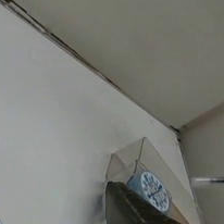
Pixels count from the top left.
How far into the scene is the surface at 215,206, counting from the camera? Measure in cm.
94.3 cm
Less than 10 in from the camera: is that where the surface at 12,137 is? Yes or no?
no
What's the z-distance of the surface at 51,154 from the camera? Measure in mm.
547 mm
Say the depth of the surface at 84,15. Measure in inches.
28.6 in
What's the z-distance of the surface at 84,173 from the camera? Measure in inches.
23.4 in
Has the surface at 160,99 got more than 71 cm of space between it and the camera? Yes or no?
yes
